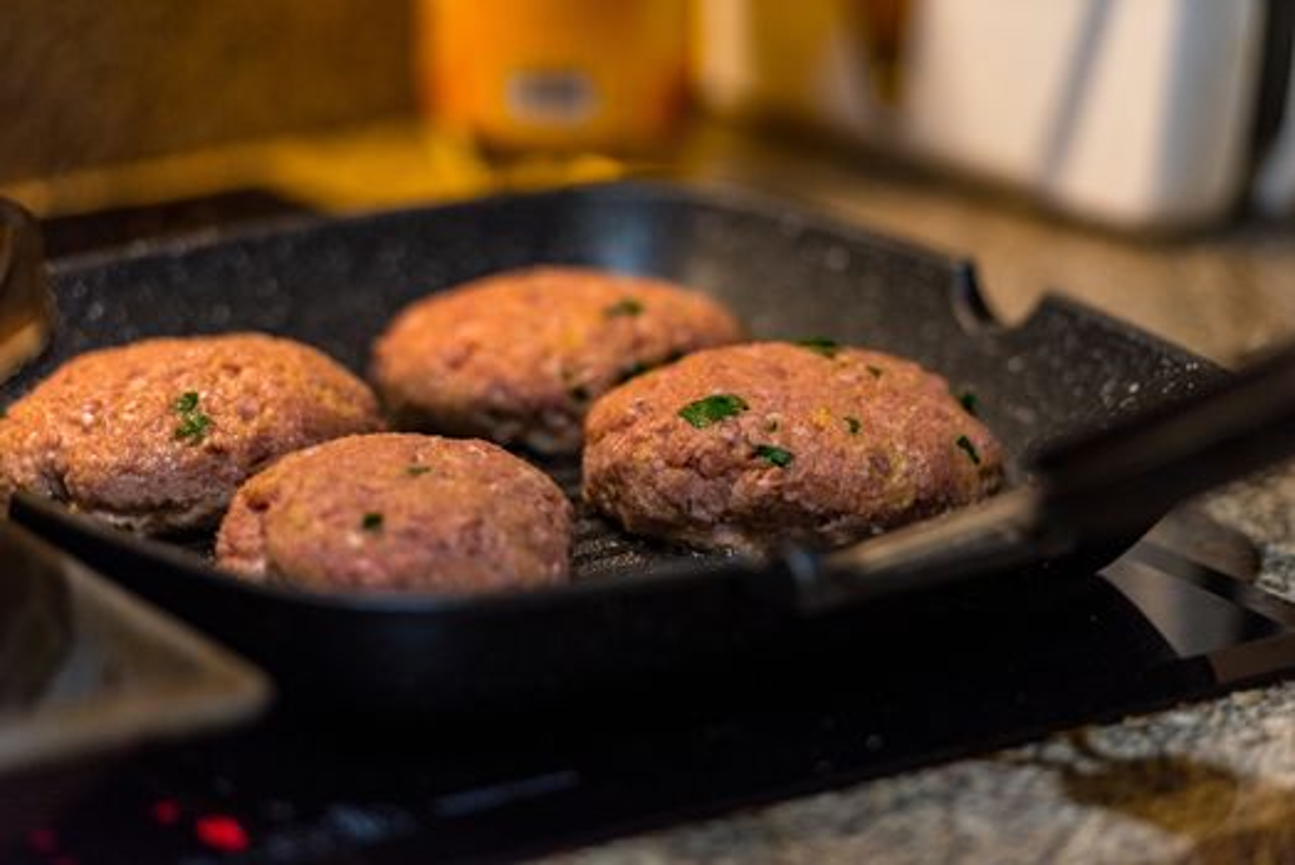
Question: how long the browned burger patty located at (782, 448) in real life
[meters] Format: JSON
Answer: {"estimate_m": 0.10}

Question: Give me the range from the camera to the browned burger patty located at (782, 448). [meters] Format: JSON
Answer: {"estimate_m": 0.71}

